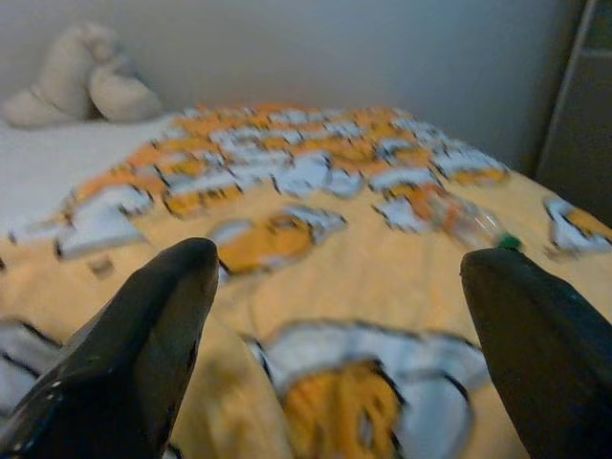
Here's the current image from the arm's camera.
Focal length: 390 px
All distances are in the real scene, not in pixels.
For the log: distance between the spot at pixel (299, 303) and the spot at pixel (365, 150)? 54.8 cm
By what amount is the spot at pixel (365, 150) deeper than the spot at pixel (335, 316)? 47.9 cm
Distance from the spot at pixel (411, 329) to the spot at pixel (152, 177)? 57.0 cm
